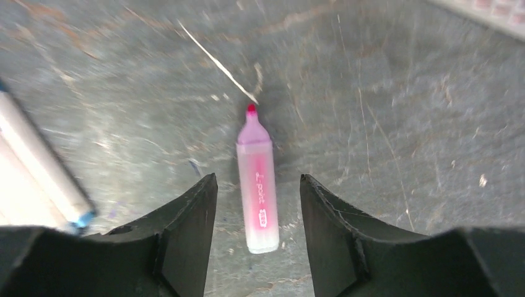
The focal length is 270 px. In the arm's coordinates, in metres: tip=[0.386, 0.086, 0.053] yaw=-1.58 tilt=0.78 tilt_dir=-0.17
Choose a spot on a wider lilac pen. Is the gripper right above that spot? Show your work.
Wider lilac pen: pixel (257, 205)
Where the gripper would land: (253, 172)
Offset right in the picture ≈ 0.004 m
Offset up in the picture ≈ -0.024 m
Picture right, in the arm's axes = (cos(yaw), sin(yaw)) = (cos(-1.58), sin(-1.58)) = (-0.009, -1.000)
Picture up, in the arm's axes = (-sin(yaw), cos(yaw)) = (1.000, -0.009)
Move = offset right × picture right + offset up × picture up = 0.004 × (-0.009, -1.000) + (-0.024) × (1.000, -0.009) = (-0.024, -0.004) m
New position = tip + move = (0.386, 0.086) + (-0.024, -0.004) = (0.362, 0.082) m
Length of the move = √((-0.024)² + (-0.004)²) = 0.024 m
Lined up (within 0.02 m)? 0.024 ≥ 0.02, so no
